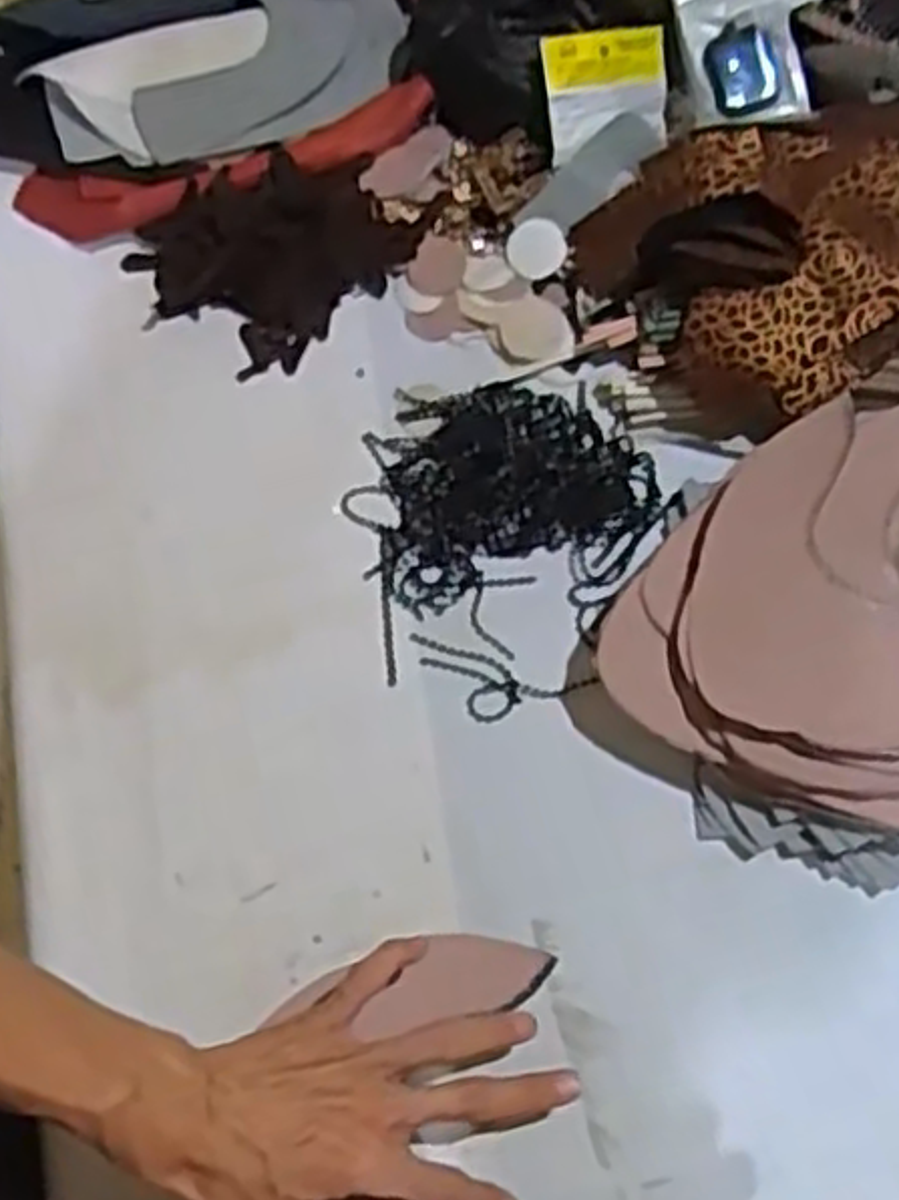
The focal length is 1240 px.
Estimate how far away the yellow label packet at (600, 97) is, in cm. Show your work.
Endpoints: (556, 35), (556, 168)
Physical size: about 7.9 cm
Size in pixels = 168 - 35 = 133 px
Depth = focal length * physical size / size in pixels = 1240 * 7.9 / 133 = 73.7 cm
